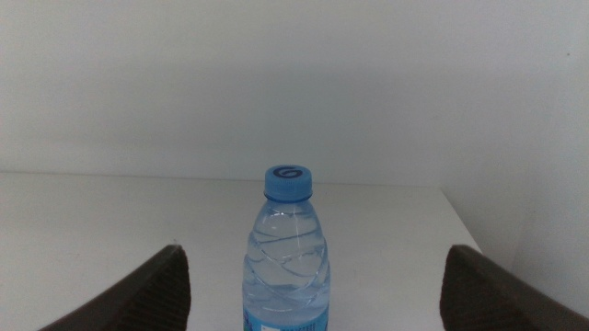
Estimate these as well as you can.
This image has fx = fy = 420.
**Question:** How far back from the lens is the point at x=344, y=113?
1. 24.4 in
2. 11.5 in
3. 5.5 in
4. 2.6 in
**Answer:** 1

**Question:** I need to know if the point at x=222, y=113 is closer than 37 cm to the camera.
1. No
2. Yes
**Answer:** 1

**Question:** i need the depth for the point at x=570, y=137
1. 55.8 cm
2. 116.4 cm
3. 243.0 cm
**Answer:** 1

